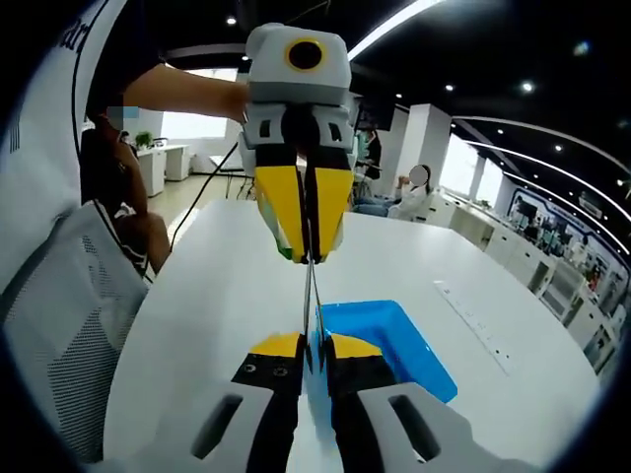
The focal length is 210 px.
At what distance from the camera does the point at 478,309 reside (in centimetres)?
36.5

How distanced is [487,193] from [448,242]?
5568mm

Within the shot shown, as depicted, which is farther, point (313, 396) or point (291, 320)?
point (291, 320)

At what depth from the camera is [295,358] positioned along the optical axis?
0.081 metres

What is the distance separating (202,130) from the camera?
11.097 feet

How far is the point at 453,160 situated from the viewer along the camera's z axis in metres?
4.087

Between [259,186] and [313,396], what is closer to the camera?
[259,186]

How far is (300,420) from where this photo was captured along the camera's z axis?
15.0 cm

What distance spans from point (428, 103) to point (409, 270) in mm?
4344

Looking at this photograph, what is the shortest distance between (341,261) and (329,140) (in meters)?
0.352

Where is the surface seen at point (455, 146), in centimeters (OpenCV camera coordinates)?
(342.4, -236.6, 396.2)

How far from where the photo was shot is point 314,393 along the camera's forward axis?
0.599 feet

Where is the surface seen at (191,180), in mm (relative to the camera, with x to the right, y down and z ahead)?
(-2496, -1205, 3487)

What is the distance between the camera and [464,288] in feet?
1.455

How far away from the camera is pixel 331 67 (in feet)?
0.384

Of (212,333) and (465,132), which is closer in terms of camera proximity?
(212,333)

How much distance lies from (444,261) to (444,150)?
429.6 cm

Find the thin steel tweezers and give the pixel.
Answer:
[307,297]
